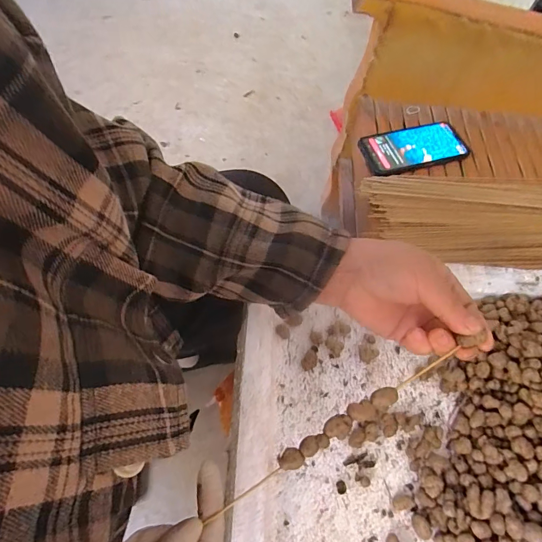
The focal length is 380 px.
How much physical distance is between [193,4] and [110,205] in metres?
1.573

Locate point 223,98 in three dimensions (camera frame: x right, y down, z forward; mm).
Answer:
(-142, -513, 1138)

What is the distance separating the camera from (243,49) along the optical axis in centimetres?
130.6

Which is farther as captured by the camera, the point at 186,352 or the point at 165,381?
the point at 186,352

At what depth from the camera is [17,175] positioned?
13.5 centimetres

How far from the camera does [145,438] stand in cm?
16.7

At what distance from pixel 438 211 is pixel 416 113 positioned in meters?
0.209

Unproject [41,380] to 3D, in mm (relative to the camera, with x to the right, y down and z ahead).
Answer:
(-81, 39, 135)

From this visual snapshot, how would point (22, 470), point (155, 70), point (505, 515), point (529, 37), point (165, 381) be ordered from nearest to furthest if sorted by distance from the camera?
point (22, 470)
point (165, 381)
point (505, 515)
point (529, 37)
point (155, 70)

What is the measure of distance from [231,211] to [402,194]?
35.6 cm

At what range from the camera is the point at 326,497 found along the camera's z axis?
13.68 inches

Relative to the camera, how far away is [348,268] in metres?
0.282

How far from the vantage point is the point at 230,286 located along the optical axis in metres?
0.306

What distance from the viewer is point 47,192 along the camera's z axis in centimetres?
14.6

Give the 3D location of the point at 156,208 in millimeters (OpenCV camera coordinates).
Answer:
(-80, -44, 267)

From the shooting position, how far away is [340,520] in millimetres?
339

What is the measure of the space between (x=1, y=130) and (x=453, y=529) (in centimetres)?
42.1

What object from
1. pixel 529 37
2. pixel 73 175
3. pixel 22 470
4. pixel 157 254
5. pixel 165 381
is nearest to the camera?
pixel 22 470

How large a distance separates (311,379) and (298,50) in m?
1.303

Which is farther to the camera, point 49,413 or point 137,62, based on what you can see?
point 137,62

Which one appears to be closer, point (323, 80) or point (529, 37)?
point (529, 37)

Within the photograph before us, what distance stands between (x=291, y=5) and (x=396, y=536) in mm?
1714

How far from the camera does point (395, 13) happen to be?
544 mm
